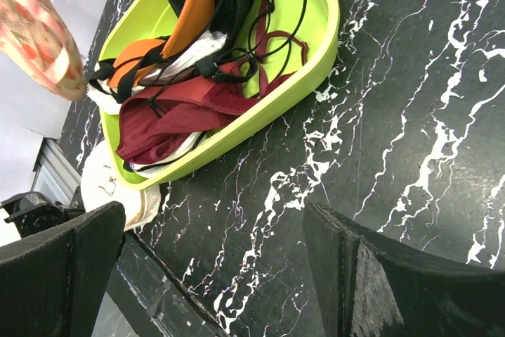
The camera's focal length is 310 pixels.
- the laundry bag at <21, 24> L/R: left
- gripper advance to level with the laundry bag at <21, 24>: 34.4 centimeters
